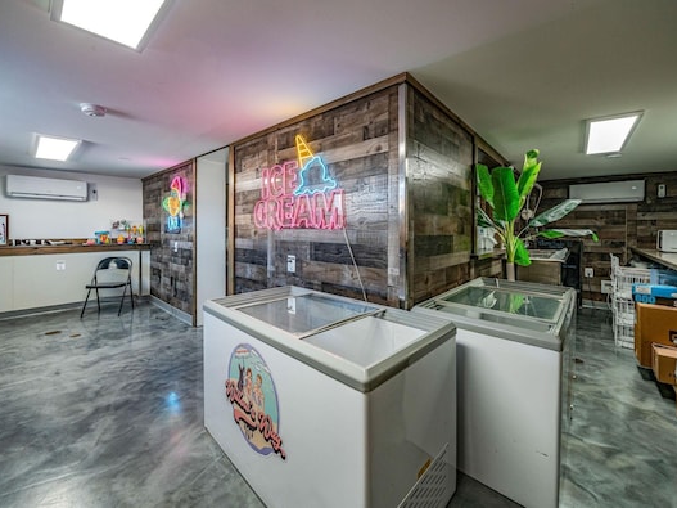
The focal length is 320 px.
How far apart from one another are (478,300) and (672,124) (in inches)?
90.0

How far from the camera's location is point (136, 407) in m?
2.28

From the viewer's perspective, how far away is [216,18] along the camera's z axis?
4.59ft

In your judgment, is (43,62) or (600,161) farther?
(600,161)

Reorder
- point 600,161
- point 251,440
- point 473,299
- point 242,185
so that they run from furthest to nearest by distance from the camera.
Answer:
point 600,161, point 242,185, point 473,299, point 251,440

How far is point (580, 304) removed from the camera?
17.2 ft

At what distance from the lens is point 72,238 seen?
5.07m

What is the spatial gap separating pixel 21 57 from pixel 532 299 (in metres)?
3.43

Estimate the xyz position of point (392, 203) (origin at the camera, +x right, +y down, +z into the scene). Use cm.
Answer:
(34, -31, 199)

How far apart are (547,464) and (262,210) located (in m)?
2.63

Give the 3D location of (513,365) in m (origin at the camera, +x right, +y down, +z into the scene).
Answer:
(0.83, 0.53, 1.52)

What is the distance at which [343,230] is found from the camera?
2.28 m

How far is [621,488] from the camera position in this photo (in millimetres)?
1620

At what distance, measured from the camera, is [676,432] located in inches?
81.1

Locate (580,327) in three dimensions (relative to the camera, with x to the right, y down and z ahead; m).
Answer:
(3.20, 0.97, 4.24)

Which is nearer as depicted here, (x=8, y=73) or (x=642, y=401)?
(x=8, y=73)

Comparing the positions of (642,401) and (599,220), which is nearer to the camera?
(642,401)

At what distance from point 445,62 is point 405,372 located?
5.44 feet

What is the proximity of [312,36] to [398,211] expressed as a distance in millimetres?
1025

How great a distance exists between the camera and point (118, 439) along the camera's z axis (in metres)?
1.93

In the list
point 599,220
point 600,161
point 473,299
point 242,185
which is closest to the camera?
point 473,299

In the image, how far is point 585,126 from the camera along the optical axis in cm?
271

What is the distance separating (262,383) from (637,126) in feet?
11.7
